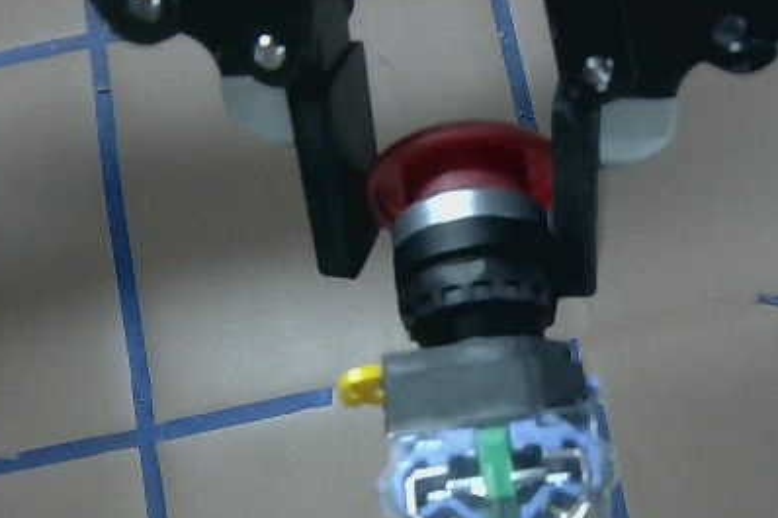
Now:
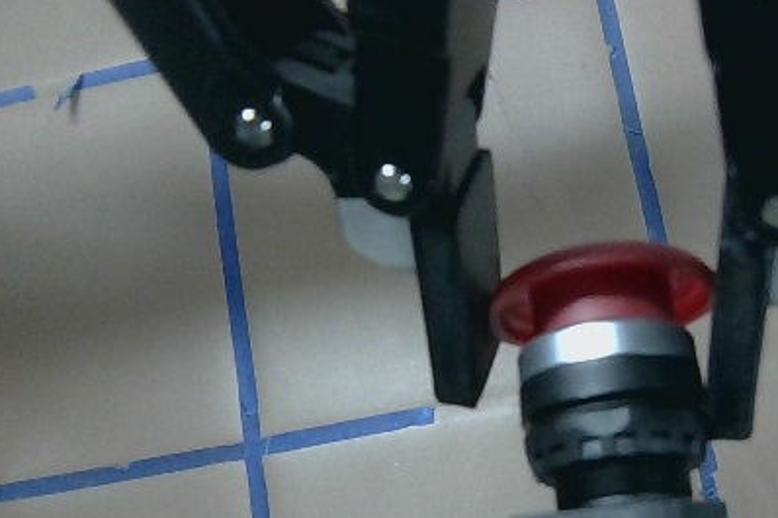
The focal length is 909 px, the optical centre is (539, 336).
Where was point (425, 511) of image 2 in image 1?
[323, 492]
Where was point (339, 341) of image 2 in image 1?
[233, 325]
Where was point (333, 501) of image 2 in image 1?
[230, 485]
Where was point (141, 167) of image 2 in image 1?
[26, 153]
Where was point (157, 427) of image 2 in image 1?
[46, 416]
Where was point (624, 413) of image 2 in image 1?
moved
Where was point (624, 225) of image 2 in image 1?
hidden
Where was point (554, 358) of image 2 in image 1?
moved
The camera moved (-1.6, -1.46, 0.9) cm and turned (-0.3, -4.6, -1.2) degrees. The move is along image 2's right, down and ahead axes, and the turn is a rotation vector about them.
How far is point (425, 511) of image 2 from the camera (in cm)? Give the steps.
Same point in image 1: (323, 492)
Lens distortion: small
With the camera's turn undone = (323, 492) rotated by (0.3, 4.6, 1.2) degrees = (396, 481)
Shift in y = 481 - 511 = -30 px
Pixels from centre = 481 - 336 = 145 px
Depth = (focal length · move down - pixels from centre · move ahead) / shift = (909 · (-1.46) - 145 · 0.9) / (-30) = (-1327.14 - 130.5) / (-30) = -1457.64 / (-30) = 48.6 cm
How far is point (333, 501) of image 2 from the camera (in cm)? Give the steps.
Same point in image 1: (230, 485)
Lens distortion: small
With the camera's turn undone = (230, 485) rotated by (0.3, 4.6, 1.2) degrees = (307, 471)
Shift in y = 471 - 501 = -30 px
Pixels from centre = 471 - 336 = 135 px
Depth = (focal length · move down - pixels from centre · move ahead) / shift = (909 · (-1.46) - 135 · 0.9) / (-30) = (-1327.14 - 121.5) / (-30) = -1448.64 / (-30) = 48.3 cm
